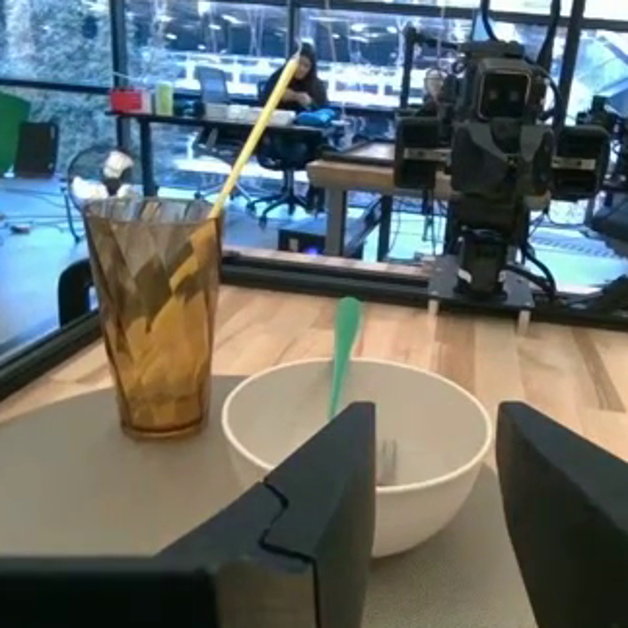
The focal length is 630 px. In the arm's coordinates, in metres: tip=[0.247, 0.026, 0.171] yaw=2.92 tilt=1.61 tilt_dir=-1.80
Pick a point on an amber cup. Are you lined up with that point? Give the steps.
Amber cup: pixel (152, 234)
Where the gripper would land if lowered vertically: below the image
Error right in the image ≈ -0.152 m
Error up in the image ≈ 0.288 m
Image right, in the arm's axes = (cos(yaw), sin(yaw)) = (cos(2.92), sin(2.92)) = (-0.976, 0.220)
Image up, in the arm's axes = (-sin(yaw), cos(yaw)) = (-0.220, -0.976)
Move = error right × image right + error up × image up = -0.152 × (-0.976, 0.220) + 0.288 × (-0.220, -0.976) = (0.085, -0.315) m
Goal = tip + move = (0.247, 0.026) + (0.085, -0.315) = (0.332, -0.289) m
Length of the move = √(0.085² + (-0.315)²) = 0.326 m
Lined up (within 0.02 m)? 0.326 ≥ 0.02, so no
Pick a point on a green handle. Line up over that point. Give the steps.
Green handle: pixel (350, 308)
Where the gripper would land if lowered vertically: below the image
Error right in the image ≈ -0.030 m
Error up in the image ≈ 0.327 m
Image right, in the arm's axes = (cos(yaw), sin(yaw)) = (cos(2.92), sin(2.92)) = (-0.976, 0.220)
Image up, in the arm's axes = (-sin(yaw), cos(yaw)) = (-0.220, -0.976)
Move = error right × image right + error up × image up = -0.030 × (-0.976, 0.220) + 0.327 × (-0.220, -0.976) = (-0.043, -0.326) m
Goal = tip + move = (0.247, 0.026) + (-0.043, -0.326) = (0.204, -0.300) m
Length of the move = √((-0.043)² + (-0.326)²) = 0.329 m
Lined up before moving (within 0.02 m)? 0.329 ≥ 0.02, so no
